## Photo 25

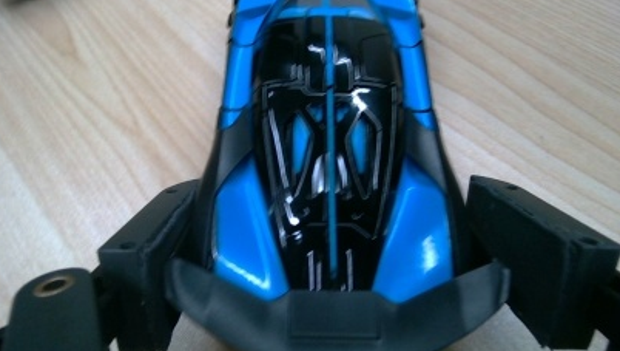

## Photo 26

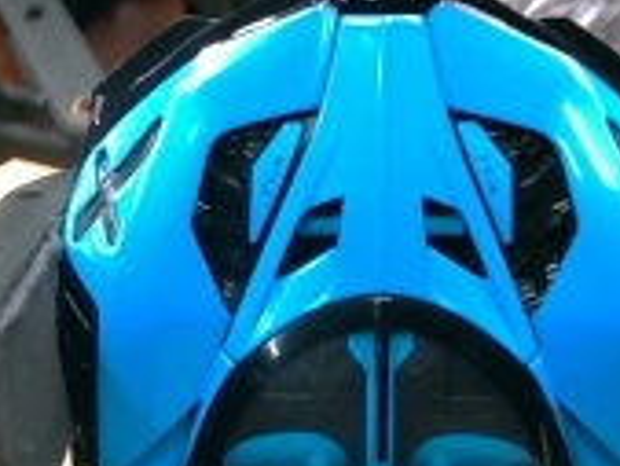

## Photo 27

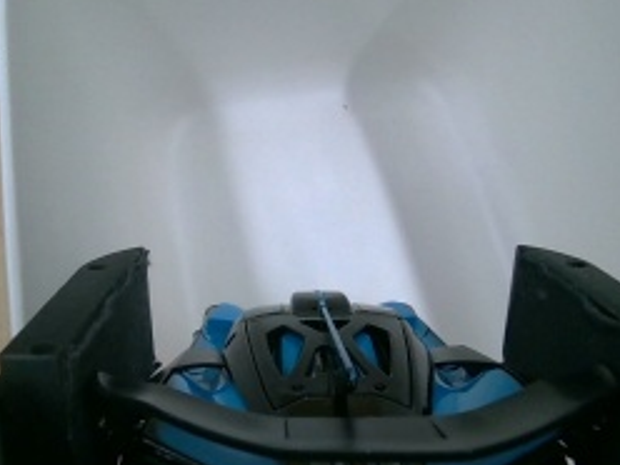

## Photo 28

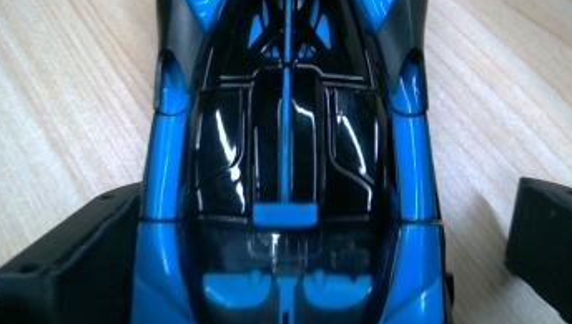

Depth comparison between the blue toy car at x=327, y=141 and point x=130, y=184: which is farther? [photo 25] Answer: Point x=130, y=184.
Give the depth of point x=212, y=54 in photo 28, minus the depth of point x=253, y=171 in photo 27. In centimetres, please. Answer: -19.6 centimeters.
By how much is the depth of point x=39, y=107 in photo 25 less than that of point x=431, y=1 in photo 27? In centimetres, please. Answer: 11.4 centimeters.
